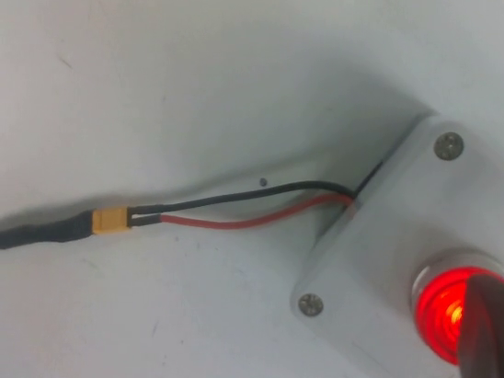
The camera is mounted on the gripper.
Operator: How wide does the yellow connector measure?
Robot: 1.5 cm
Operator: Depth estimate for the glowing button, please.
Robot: 14.1 cm
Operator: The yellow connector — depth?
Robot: 23.8 cm
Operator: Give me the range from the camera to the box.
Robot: 15.7 cm
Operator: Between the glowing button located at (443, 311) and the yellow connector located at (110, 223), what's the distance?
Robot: 15.1 cm
